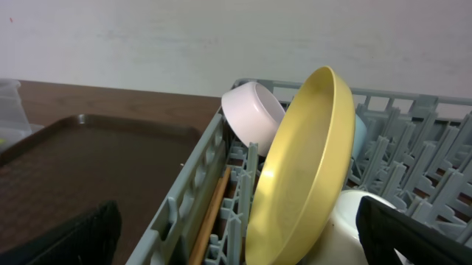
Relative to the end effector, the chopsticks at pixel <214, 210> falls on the left.
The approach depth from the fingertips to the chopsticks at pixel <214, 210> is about 6 in.
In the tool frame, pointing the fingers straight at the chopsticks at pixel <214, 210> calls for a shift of 1 in to the left and 5 in down.
